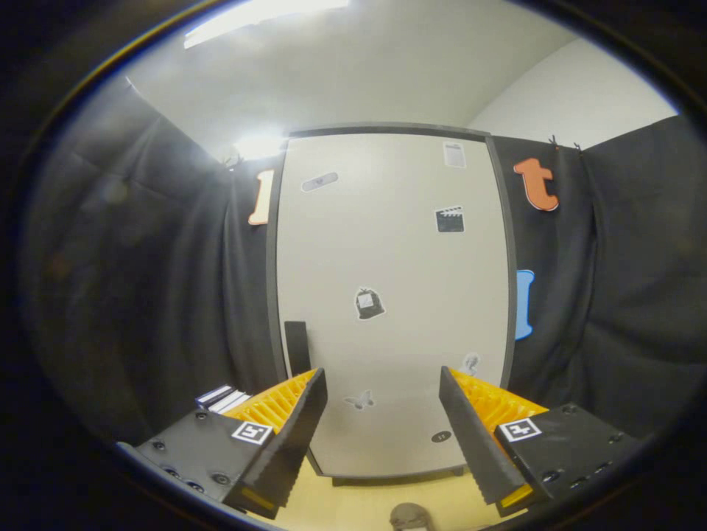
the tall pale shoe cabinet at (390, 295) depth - 31.8 centimeters
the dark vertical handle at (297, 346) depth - 30.3 centimeters
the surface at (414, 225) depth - 32.6 centimeters
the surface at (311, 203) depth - 33.8 centimeters
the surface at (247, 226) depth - 99.3 centimeters
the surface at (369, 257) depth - 32.6 centimeters
